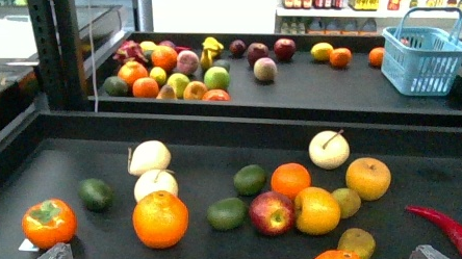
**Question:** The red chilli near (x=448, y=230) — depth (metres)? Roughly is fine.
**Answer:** 0.75

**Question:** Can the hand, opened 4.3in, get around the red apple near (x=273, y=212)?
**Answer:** Yes

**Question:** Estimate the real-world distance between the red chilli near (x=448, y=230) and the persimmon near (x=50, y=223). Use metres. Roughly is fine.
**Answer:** 0.71

